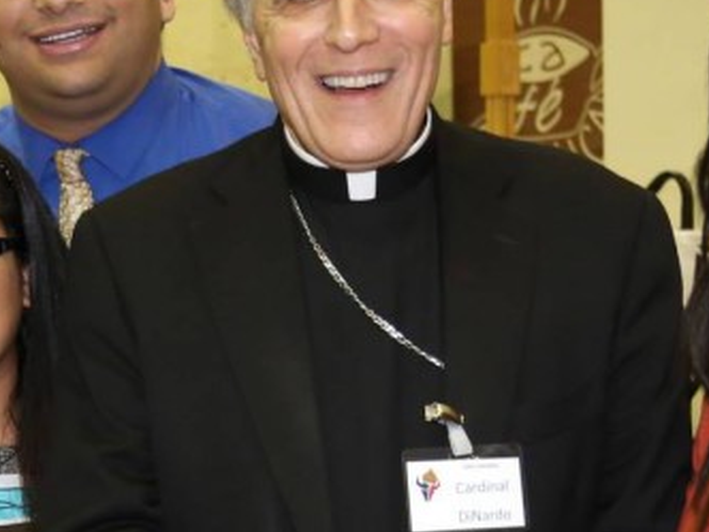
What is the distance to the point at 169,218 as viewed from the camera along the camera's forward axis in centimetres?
214

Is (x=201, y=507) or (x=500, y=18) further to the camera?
(x=500, y=18)

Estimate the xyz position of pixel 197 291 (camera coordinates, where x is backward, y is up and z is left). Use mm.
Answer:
(-2071, -34, 210)

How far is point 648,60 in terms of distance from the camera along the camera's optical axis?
5408 mm

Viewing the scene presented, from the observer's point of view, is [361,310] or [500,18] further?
[500,18]

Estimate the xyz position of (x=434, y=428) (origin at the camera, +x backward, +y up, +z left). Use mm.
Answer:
(-2044, -210, -103)

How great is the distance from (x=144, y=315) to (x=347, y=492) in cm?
35

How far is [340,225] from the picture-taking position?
218 centimetres

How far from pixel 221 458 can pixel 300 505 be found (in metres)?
0.13

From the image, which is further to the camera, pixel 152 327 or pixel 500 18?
pixel 500 18

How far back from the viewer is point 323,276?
7.09ft

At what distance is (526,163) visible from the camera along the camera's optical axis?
2181 mm

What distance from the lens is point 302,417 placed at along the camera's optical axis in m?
1.97

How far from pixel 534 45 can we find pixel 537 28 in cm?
7

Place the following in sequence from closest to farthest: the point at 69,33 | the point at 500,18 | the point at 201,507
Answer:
the point at 201,507 < the point at 69,33 < the point at 500,18

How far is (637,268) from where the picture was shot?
2.08m

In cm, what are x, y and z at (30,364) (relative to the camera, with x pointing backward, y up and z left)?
(-256, -16, 54)

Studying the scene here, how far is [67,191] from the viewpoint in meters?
2.98

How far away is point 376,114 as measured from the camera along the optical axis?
2.08m

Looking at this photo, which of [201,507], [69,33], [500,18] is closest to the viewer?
[201,507]

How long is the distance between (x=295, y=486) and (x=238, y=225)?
0.39 meters

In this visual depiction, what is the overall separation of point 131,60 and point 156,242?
98 cm

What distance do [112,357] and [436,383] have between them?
0.43 m
